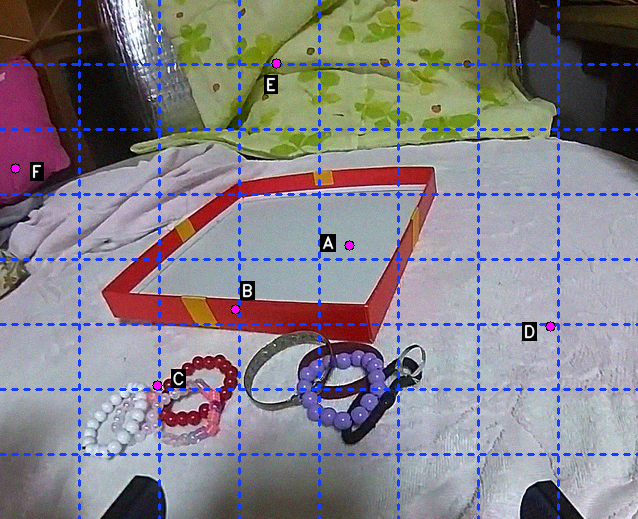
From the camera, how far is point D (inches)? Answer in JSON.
{"answer_in": 10.3}
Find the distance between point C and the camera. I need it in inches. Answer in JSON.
{"answer_in": 11.6}
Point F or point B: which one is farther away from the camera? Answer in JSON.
{"answer": "point F"}
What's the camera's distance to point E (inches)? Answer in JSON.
{"answer_in": 34.4}
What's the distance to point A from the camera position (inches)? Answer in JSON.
{"answer_in": 15.2}
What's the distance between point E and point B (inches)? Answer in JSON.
{"answer_in": 29.1}
